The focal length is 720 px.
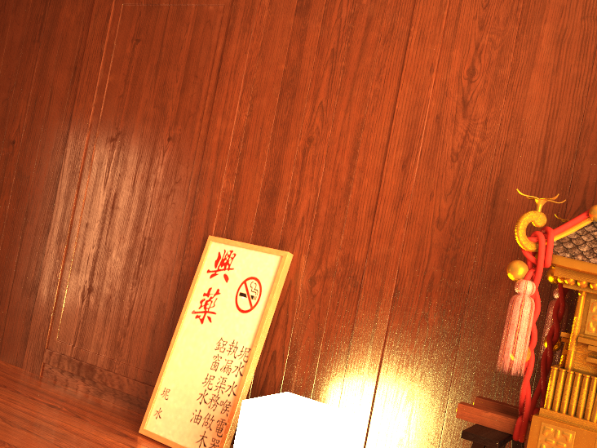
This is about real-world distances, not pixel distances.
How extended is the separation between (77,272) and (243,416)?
1.38m

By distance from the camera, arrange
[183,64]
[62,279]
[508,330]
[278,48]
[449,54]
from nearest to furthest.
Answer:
1. [508,330]
2. [449,54]
3. [278,48]
4. [183,64]
5. [62,279]

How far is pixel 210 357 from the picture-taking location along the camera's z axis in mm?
2693

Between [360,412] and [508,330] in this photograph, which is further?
[360,412]

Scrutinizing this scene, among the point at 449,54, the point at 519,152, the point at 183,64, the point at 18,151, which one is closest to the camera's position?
the point at 519,152

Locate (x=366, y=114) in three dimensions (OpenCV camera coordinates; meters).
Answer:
(0.25, -0.40, 2.64)

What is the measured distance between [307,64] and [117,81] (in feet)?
3.25

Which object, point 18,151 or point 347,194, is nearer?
point 347,194

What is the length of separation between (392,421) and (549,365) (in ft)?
2.06

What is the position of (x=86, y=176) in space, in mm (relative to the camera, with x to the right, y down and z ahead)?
(-972, -216, 3308)

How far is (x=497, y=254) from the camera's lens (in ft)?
7.72

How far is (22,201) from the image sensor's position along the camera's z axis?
3.50 m

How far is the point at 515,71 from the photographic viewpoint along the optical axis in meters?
2.39

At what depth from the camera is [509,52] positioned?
2404mm

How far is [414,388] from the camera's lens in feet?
8.00

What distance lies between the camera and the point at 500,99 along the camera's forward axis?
94.6 inches

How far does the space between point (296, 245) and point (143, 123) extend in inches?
37.9

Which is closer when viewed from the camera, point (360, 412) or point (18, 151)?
point (360, 412)

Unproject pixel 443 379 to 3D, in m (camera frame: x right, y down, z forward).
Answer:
(0.48, 0.52, 2.40)

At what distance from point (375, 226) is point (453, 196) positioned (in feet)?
0.98

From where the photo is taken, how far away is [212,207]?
2928 mm

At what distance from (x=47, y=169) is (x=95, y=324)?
800 millimetres

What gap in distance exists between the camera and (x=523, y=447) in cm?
209
